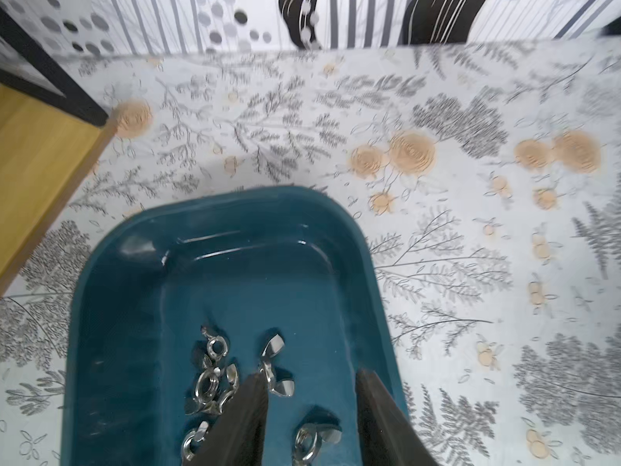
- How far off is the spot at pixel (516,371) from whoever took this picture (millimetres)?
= 186
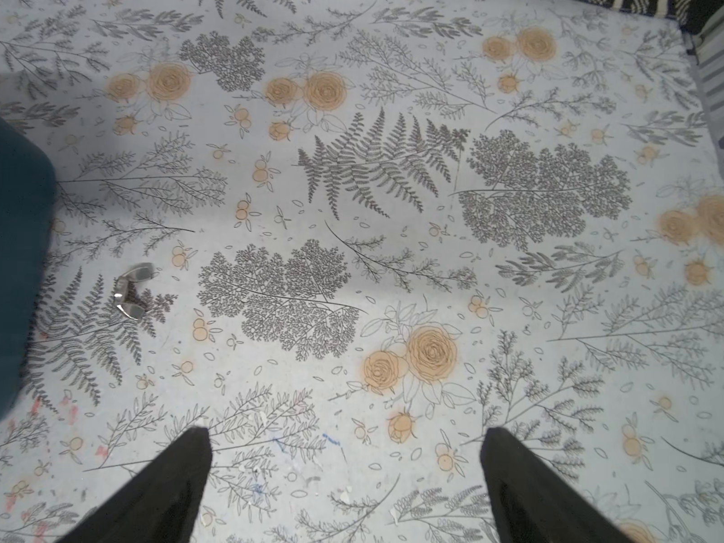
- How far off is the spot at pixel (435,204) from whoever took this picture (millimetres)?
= 265
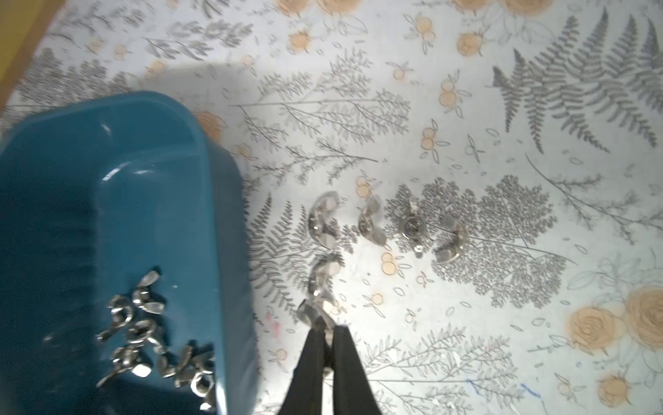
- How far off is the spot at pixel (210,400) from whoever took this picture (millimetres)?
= 187
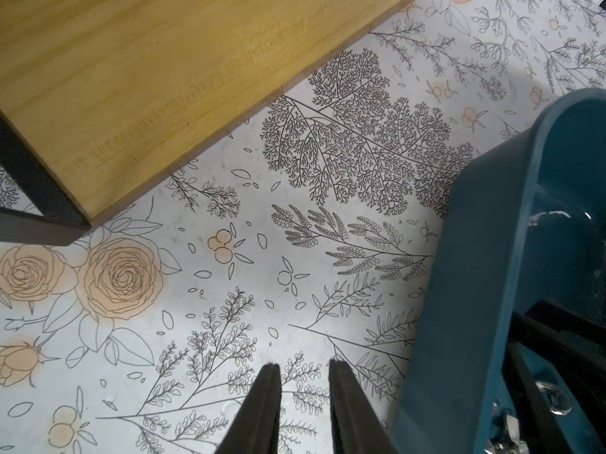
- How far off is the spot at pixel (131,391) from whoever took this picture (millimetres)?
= 125
